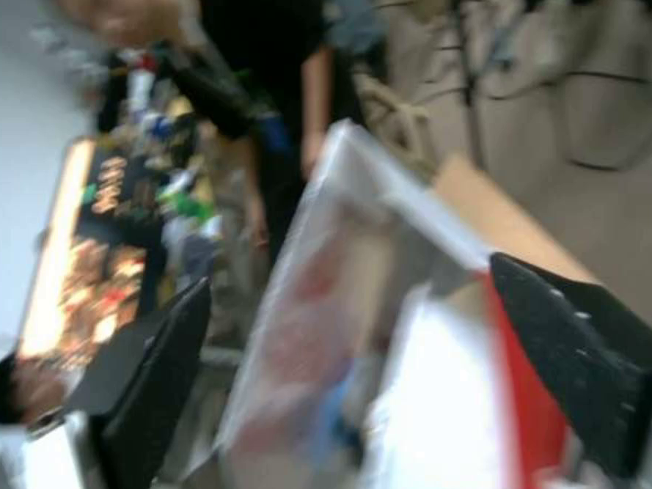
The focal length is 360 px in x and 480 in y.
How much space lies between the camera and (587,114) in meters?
1.226

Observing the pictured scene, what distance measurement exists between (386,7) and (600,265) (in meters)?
1.649

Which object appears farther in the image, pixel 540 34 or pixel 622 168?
pixel 540 34

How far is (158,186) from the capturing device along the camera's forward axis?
4.853 ft

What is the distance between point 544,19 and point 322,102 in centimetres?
95.6

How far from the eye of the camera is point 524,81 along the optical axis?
4.672ft

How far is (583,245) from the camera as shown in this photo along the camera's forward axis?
1152 millimetres

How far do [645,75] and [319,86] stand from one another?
1025 mm

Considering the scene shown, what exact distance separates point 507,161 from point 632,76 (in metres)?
0.406

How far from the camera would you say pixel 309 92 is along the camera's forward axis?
3.533ft

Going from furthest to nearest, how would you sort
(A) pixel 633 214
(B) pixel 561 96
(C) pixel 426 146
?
(C) pixel 426 146
(B) pixel 561 96
(A) pixel 633 214

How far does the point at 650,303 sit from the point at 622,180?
29.5 centimetres

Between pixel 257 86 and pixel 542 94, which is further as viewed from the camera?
pixel 542 94

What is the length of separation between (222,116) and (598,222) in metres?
1.268

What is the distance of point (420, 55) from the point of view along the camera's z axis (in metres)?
1.922

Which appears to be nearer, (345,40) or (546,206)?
(546,206)

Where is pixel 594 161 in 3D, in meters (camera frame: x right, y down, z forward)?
(0.887, -0.205, 1.181)

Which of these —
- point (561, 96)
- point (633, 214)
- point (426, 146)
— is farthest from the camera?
point (426, 146)

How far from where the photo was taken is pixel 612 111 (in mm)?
1172

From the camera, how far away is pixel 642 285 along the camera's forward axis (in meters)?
1.024

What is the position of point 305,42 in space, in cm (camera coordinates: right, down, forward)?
(-5.9, -43.9, 103.1)

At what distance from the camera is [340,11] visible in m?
1.825

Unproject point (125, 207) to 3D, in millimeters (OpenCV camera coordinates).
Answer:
(-795, -109, 1386)
